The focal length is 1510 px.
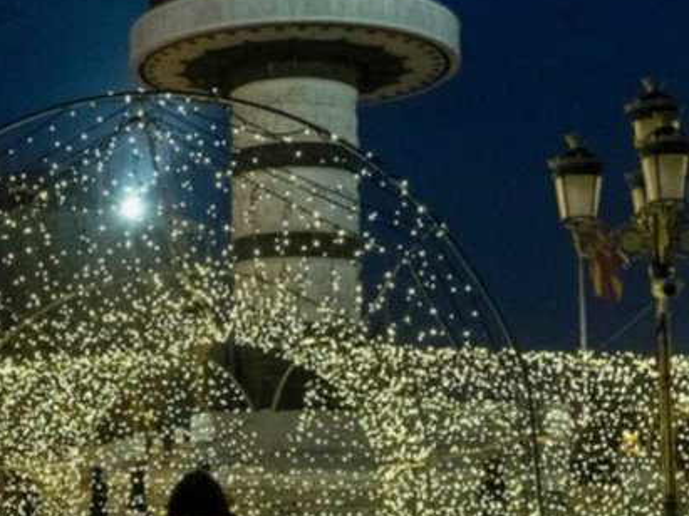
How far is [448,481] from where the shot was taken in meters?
18.5

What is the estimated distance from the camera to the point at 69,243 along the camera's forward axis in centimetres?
5159

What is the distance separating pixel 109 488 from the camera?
21601mm

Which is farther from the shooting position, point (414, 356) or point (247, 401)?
point (247, 401)

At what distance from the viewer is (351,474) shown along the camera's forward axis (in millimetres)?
20729

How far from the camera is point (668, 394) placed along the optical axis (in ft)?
38.4

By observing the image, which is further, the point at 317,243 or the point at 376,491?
the point at 317,243

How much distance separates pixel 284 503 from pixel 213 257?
26.6ft

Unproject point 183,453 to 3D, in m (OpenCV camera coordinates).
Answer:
(-2.53, 3.08, 23.68)

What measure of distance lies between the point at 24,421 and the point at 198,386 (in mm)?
4946

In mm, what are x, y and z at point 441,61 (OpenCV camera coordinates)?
(1720, -3509, 27284)

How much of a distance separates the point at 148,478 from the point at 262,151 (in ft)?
17.9

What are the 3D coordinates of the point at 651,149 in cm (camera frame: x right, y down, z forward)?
(238, -84, 1203)

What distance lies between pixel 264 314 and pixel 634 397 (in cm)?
785

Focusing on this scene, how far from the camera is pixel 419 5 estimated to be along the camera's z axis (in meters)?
25.9

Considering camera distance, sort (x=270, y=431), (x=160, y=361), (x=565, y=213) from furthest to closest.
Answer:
(x=270, y=431) > (x=160, y=361) > (x=565, y=213)

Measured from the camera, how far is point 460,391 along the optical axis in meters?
22.8

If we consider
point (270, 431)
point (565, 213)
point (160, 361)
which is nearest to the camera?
point (565, 213)

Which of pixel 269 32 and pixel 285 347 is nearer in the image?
pixel 285 347

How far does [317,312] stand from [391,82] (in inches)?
233

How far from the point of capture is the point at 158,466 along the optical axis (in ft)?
81.8

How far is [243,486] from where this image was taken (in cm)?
1725

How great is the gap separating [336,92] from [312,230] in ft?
9.05
